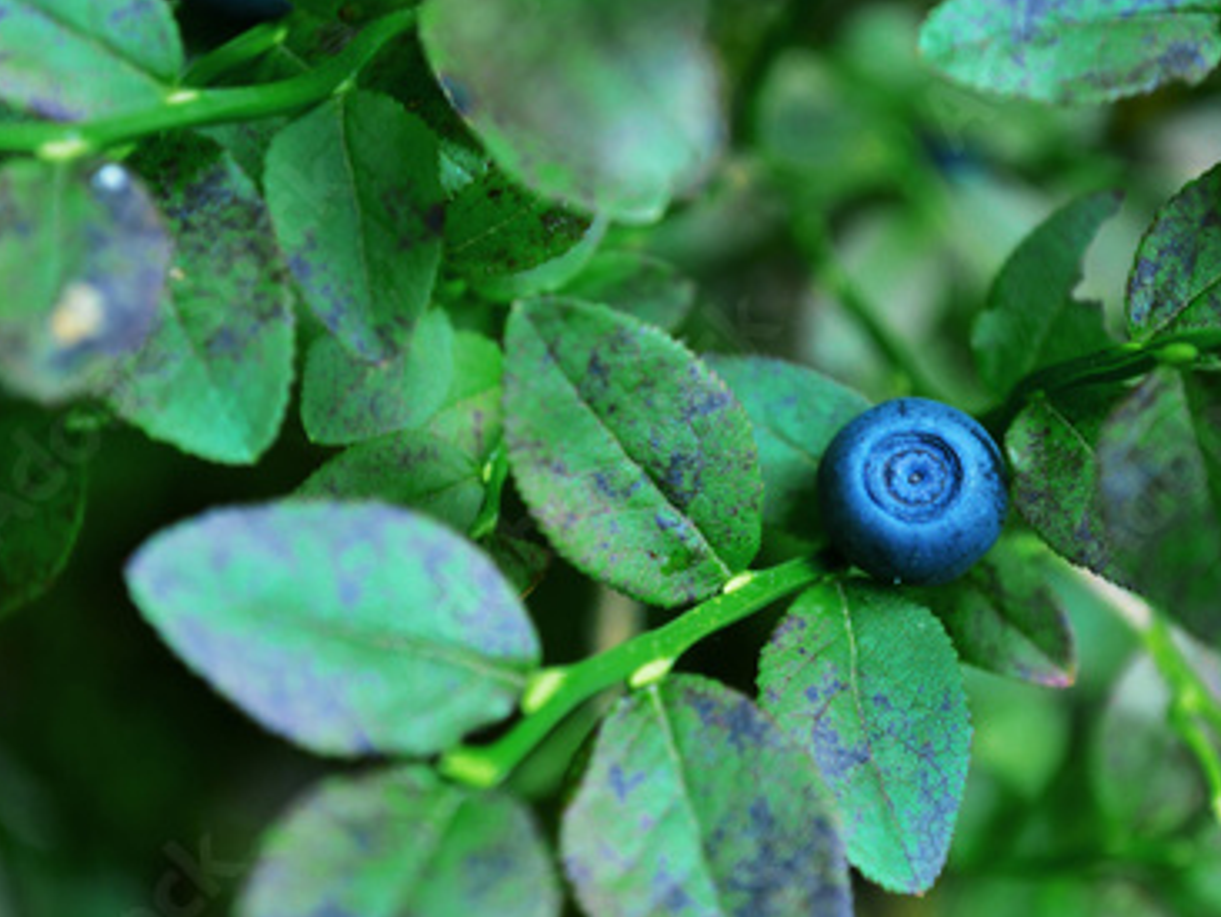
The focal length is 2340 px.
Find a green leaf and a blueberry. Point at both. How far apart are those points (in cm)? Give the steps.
Green leaf: pixel (338, 621), depth: about 8.8 cm
Blueberry: pixel (912, 491), depth: about 10.6 cm
Gap across the image: about 2.4 cm
Depth gap = 10.6 - 8.8 = 1.8 cm
Straight-line distance = sqrt(gap across the image^2 + depth gap^2) = sqrt(2.4^2 + 1.8^2) = 3.0 cm
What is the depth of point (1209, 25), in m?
0.104
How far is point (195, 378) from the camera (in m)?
0.097
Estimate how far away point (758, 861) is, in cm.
9.2
